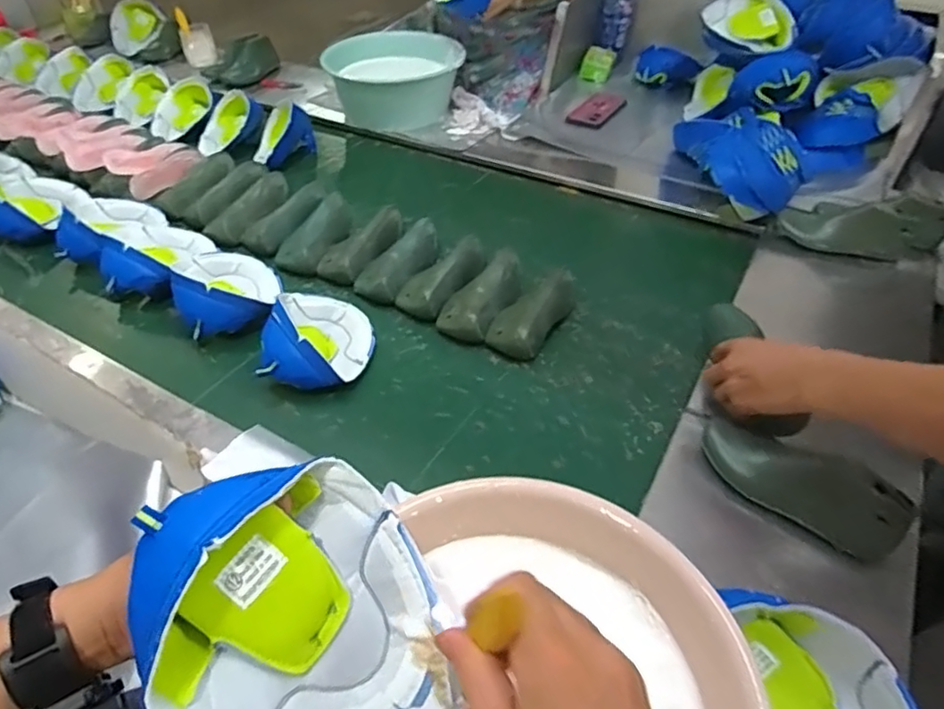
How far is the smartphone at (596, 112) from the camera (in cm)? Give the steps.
Edge pixels: (565, 120), (626, 101)
True span across the view ≈ 14.1 cm
Apparent span = √((626 - 565)² + (120 - 101)²) = 64 px
Focal length ≈ 620 px
Depth = focal length · true span / apparent span = 620 · 14.1 / 64 = 136.6 cm
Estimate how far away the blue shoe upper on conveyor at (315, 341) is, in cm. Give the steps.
Edge pixels: (260, 341), (375, 341)
True span across the view ≈ 15.6 cm
Apparent span = 375 - 260 = 115 px
Depth = focal length · true span / apparent span = 620 · 15.6 / 115 = 84.1 cm
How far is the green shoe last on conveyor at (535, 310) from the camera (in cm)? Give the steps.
Edge pixels: (567, 271), (502, 354)
True span across the view ≈ 15.3 cm
Apparent span = √((567 - 502)² + (354 - 271)²) = 105 px
Depth = focal length · true span / apparent span = 620 · 15.3 / 105 = 90.3 cm
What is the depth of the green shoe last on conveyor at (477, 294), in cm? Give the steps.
Edge pixels: (517, 256), (452, 338)
True span across the view ≈ 15.6 cm
Apparent span = √((517 - 452)² + (338 - 256)²) = 105 px
Depth = focal length · true span / apparent span = 620 · 15.6 / 105 = 92.1 cm
